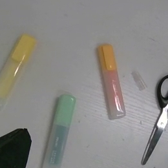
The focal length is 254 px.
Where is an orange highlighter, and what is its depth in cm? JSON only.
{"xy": [112, 81], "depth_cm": 38.9}
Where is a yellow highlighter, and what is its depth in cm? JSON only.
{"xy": [9, 73], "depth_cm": 35.0}
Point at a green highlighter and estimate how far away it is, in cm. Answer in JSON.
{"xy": [58, 135], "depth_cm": 34.9}
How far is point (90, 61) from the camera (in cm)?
39.7
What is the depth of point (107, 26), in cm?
41.7
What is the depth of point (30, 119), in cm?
35.4
